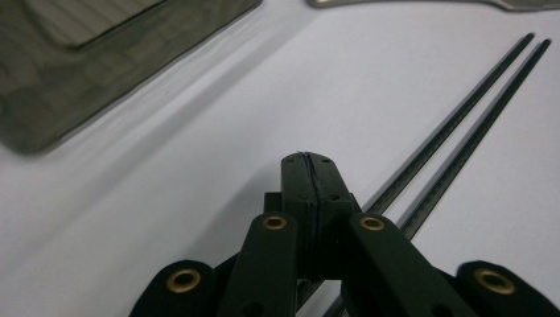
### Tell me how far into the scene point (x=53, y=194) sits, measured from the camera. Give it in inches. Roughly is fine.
Roughly 4 in.

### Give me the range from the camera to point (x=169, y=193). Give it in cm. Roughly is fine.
It's about 12 cm away.

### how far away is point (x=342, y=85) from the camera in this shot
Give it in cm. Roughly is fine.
I'd estimate 15 cm.

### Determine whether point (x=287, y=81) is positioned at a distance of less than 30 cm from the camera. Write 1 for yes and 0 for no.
1

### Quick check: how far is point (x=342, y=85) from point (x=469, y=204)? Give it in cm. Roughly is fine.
About 8 cm, straight-line.

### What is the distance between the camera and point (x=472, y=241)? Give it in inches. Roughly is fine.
Looks like 5 in.

